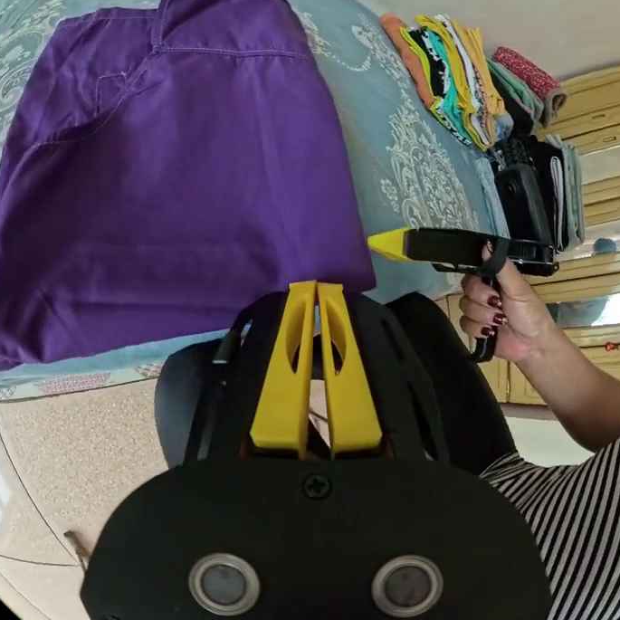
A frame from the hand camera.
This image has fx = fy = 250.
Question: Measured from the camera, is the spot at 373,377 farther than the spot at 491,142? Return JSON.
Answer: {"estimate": false}

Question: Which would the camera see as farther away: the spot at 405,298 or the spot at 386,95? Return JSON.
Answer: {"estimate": "spot at 386,95"}

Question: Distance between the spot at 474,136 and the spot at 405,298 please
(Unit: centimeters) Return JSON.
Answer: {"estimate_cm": 61.6}

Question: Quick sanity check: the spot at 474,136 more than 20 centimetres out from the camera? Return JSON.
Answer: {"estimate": true}

